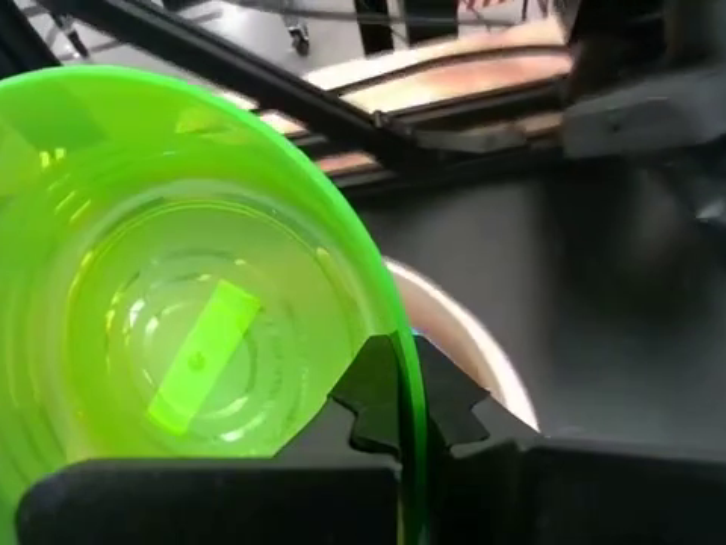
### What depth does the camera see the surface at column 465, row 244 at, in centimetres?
About 37 centimetres

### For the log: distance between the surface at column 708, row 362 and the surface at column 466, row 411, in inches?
About 11 inches

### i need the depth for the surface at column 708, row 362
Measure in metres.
About 0.29 metres

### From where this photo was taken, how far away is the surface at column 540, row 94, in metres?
About 0.37 metres

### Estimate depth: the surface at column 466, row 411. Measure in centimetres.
About 7 centimetres

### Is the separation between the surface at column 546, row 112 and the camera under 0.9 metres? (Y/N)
Y

